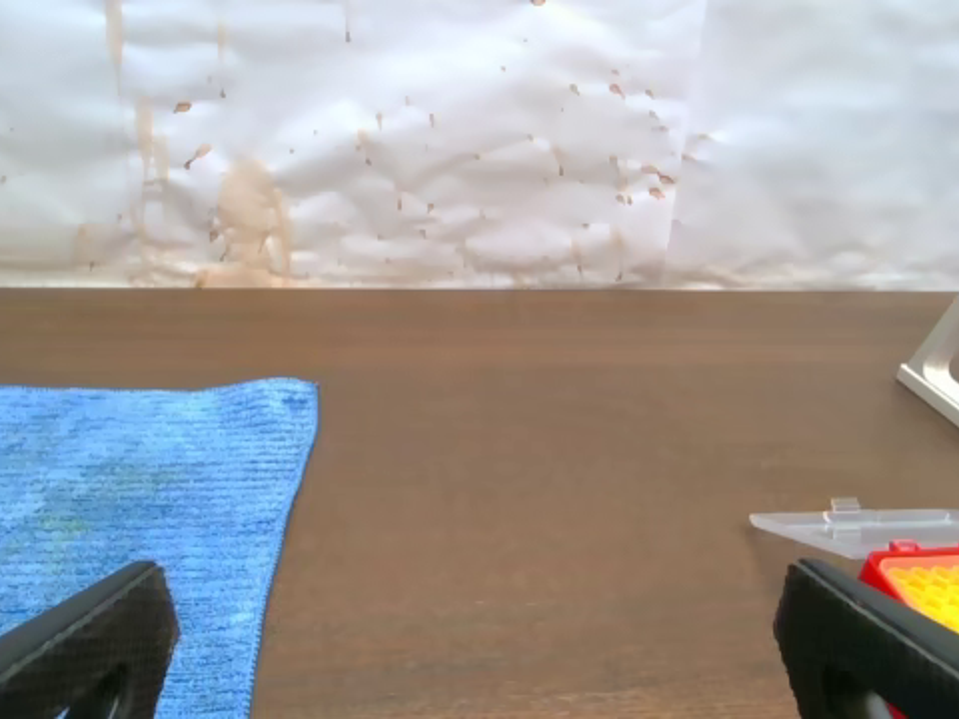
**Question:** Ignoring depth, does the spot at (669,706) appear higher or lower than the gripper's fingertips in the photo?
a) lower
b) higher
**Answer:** a

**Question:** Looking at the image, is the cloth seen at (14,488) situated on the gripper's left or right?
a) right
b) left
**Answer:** b

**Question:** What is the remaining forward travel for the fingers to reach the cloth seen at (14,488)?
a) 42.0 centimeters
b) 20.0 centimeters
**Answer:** b

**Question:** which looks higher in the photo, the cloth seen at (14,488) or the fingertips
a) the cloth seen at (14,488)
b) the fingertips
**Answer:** a

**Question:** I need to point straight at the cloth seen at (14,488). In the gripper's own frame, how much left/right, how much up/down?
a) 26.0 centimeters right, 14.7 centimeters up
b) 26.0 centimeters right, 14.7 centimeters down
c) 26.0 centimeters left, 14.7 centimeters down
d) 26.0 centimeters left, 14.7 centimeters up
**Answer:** c

